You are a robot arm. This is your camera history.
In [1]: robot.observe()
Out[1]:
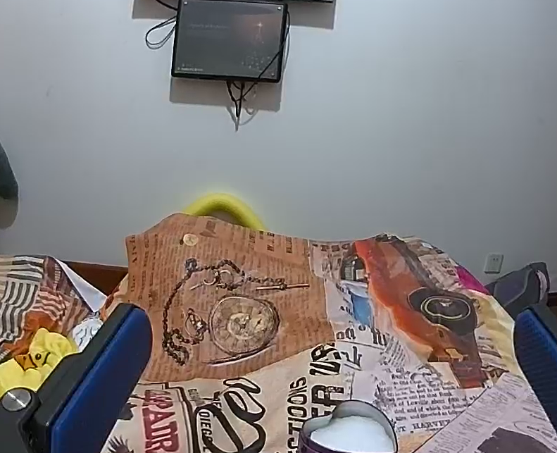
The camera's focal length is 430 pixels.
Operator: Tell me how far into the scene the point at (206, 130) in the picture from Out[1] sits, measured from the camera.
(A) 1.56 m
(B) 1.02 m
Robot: A
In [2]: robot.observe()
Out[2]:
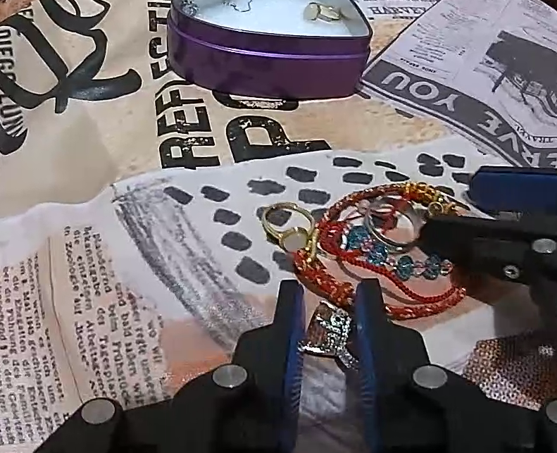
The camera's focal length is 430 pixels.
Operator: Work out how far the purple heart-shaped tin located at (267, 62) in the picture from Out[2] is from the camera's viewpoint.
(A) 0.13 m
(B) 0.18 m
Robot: B
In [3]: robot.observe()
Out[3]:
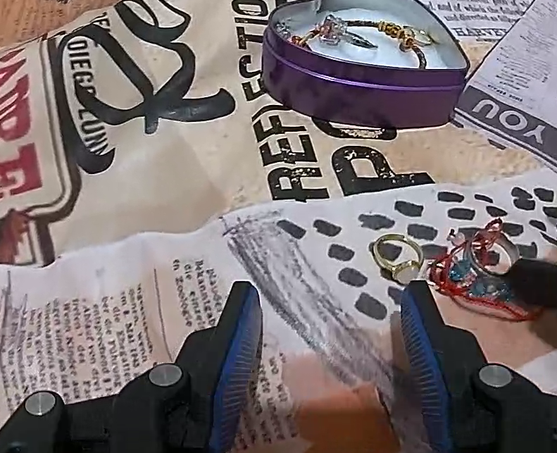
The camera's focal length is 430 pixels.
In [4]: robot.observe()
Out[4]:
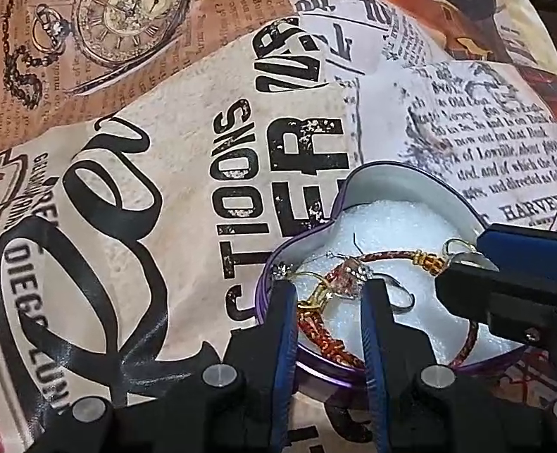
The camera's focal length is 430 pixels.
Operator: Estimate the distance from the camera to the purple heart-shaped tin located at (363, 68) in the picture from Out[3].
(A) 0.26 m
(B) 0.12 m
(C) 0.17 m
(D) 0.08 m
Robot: C
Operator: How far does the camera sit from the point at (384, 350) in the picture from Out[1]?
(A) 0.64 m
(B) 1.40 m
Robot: A
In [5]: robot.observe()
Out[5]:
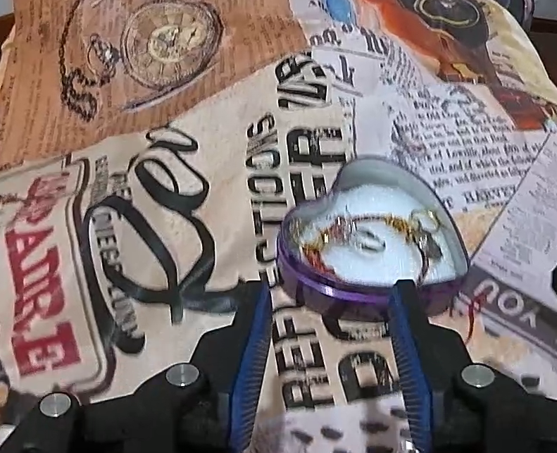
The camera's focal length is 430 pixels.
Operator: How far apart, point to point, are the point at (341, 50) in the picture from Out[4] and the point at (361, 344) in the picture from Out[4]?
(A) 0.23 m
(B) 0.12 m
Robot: A
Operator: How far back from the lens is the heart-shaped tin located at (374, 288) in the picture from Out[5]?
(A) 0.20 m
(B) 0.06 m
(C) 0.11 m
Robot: A
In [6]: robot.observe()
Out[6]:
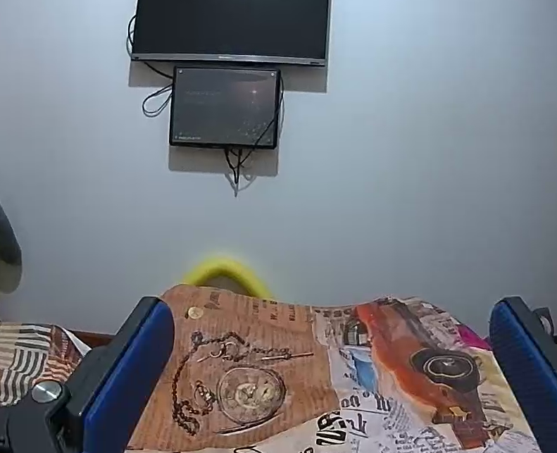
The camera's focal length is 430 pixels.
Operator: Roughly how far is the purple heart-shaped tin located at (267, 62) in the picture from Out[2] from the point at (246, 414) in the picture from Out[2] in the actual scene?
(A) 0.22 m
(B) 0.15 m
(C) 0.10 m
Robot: B
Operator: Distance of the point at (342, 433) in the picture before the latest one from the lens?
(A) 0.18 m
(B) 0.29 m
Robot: A
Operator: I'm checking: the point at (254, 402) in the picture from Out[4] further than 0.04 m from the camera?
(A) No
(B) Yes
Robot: B
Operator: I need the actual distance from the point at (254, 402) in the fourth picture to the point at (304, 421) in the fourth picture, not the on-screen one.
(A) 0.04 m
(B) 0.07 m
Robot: B
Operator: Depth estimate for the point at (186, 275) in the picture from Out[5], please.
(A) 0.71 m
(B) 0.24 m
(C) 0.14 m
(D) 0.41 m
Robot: B
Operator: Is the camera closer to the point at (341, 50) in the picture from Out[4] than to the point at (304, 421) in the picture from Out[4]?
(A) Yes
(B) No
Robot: B
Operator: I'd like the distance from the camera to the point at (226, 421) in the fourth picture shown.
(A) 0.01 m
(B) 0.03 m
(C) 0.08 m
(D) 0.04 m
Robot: C
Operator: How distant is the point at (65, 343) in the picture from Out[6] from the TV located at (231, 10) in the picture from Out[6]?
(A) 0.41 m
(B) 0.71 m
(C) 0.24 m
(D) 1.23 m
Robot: D
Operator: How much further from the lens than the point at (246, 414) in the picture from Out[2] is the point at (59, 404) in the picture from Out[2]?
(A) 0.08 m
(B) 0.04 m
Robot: B
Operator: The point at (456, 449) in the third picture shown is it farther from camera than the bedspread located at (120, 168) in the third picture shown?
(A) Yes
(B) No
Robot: B
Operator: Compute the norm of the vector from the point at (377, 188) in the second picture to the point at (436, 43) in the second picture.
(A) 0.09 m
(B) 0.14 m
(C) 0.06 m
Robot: B
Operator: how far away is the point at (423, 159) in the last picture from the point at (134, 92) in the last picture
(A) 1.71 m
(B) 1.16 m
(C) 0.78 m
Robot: B
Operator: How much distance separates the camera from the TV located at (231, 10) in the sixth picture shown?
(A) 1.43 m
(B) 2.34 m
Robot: A
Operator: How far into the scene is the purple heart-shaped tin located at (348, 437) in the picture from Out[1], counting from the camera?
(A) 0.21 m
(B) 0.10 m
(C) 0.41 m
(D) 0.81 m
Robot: C
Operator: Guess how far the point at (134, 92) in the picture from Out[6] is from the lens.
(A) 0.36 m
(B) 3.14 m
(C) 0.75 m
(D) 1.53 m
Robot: D
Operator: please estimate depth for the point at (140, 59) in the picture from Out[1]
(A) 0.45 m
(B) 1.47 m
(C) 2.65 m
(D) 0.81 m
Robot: B
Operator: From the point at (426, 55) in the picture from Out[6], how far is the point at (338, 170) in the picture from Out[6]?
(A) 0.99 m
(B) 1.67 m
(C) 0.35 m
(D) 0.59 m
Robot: D
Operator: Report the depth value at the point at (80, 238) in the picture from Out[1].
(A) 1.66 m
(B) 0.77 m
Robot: A
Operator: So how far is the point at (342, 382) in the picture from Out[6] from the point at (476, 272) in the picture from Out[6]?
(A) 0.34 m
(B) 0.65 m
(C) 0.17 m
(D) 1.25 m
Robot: D
